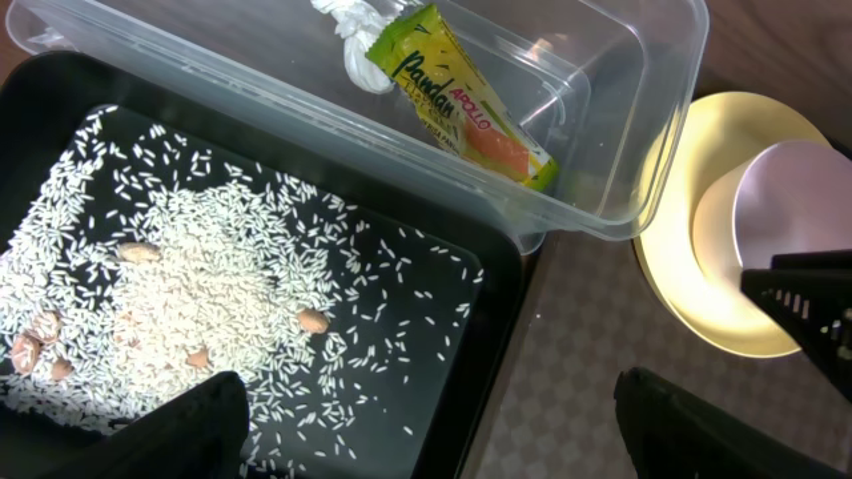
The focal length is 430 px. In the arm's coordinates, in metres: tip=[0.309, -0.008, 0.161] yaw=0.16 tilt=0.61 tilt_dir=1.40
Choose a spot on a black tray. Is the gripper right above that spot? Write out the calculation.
Black tray: pixel (60, 84)
Where the gripper would land: (363, 328)
Gap right in the picture ≈ -0.158 m
Gap up in the picture ≈ 0.125 m
Picture right, in the arm's axes = (cos(yaw), sin(yaw)) = (cos(0.16), sin(0.16)) = (0.987, 0.159)
Picture up, in the arm's axes = (-sin(yaw), cos(yaw)) = (-0.159, 0.987)
Move = gap right · picture right + gap up · picture up = -0.158 · (0.987, 0.159) + 0.125 · (-0.159, 0.987) = (-0.176, 0.098) m
Target = tip + move = (0.309, -0.008) + (-0.176, 0.098) = (0.133, 0.090) m
Distance to move = √((-0.176)² + 0.098²) = 0.201 m
Lined up (within 0.02 m)? 0.201 ≥ 0.02, so no
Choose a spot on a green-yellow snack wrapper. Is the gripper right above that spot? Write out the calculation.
Green-yellow snack wrapper: pixel (418, 55)
Where the gripper would land: (363, 328)
Gap right in the picture ≈ 0.022 m
Gap up in the picture ≈ 0.147 m
Picture right, in the arm's axes = (cos(yaw), sin(yaw)) = (cos(0.16), sin(0.16)) = (0.987, 0.159)
Picture up, in the arm's axes = (-sin(yaw), cos(yaw)) = (-0.159, 0.987)
Move = gap right · picture right + gap up · picture up = 0.022 · (0.987, 0.159) + 0.147 · (-0.159, 0.987) = (-0.002, 0.149) m
Target = tip + move = (0.309, -0.008) + (-0.002, 0.149) = (0.307, 0.141) m
Distance to move = √((-0.002)² + 0.149²) = 0.149 m
Lined up (within 0.02 m)? 0.149 ≥ 0.02, so no
